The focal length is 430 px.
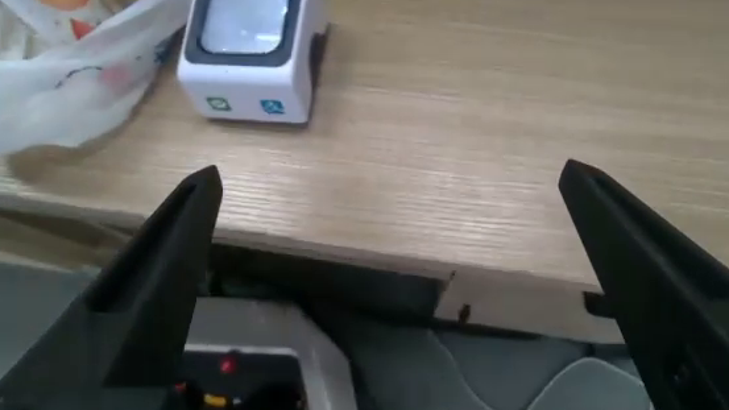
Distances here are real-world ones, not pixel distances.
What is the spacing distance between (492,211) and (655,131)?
0.138 meters

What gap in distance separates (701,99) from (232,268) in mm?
875

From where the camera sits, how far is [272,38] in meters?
0.289

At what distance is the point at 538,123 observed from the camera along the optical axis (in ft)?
1.049

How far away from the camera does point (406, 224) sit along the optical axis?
29.6 cm

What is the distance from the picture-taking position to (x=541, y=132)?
0.317 m

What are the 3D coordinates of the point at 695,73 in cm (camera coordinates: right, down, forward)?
(25.2, -10.1, 32.9)

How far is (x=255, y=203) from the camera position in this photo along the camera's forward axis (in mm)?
304

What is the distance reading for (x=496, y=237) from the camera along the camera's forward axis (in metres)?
0.292

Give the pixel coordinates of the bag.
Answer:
[50, 57]

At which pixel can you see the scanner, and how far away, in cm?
(249, 37), 29.0 cm

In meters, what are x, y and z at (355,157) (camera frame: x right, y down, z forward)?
(-0.007, -0.035, 0.314)

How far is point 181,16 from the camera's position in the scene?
322 mm

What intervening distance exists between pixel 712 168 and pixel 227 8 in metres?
0.359

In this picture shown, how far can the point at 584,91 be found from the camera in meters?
0.328
